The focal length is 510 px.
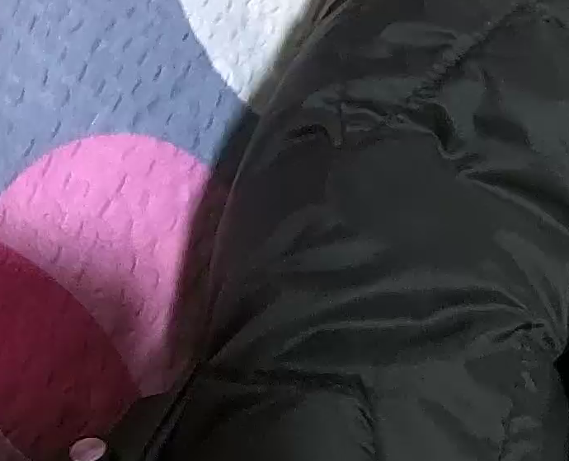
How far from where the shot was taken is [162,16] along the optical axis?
0.127 m

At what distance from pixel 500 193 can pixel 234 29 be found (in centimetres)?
9.1

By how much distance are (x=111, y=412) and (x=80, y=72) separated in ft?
0.250

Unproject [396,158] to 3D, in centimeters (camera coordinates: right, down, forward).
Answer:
(2.2, -1.4, 9.9)

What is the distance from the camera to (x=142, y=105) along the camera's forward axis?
0.121m

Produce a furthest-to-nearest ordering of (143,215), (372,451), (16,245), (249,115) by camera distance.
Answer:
(249,115), (143,215), (16,245), (372,451)

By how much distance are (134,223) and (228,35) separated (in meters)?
0.063

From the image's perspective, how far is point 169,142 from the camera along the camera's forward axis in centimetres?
12.5

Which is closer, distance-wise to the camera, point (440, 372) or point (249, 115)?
point (440, 372)

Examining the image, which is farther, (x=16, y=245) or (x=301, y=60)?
(x=301, y=60)

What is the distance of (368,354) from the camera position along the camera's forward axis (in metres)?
0.083

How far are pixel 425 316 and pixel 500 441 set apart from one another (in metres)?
0.027

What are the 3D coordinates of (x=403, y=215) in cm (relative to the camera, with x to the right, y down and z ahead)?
(2.2, -0.3, 9.4)

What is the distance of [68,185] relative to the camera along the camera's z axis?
0.106 metres

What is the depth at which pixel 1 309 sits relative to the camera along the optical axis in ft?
0.301

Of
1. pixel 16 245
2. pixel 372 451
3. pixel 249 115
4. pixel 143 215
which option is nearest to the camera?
pixel 372 451

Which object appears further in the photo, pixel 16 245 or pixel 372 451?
pixel 16 245

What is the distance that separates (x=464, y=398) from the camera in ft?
0.267

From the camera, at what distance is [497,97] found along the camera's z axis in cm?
10.2

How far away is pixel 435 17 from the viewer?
110 mm

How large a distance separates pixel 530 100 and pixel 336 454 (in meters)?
0.085

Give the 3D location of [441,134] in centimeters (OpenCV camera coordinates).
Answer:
(3.2, -2.0, 10.1)

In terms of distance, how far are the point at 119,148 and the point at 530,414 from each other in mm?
105
